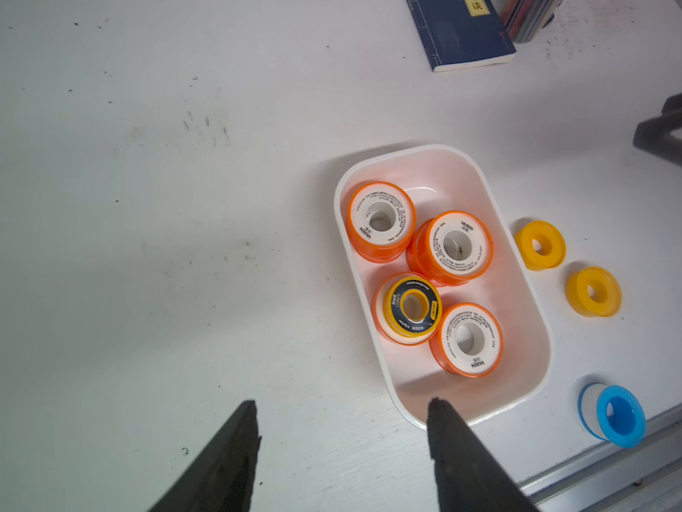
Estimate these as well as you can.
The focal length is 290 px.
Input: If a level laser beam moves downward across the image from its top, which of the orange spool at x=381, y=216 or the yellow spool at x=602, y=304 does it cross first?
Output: the orange spool
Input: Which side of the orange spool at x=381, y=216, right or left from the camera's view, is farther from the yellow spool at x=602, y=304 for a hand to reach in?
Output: left
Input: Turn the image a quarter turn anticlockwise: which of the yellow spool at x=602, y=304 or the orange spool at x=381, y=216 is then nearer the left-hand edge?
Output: the orange spool
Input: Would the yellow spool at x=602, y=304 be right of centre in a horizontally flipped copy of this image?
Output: no
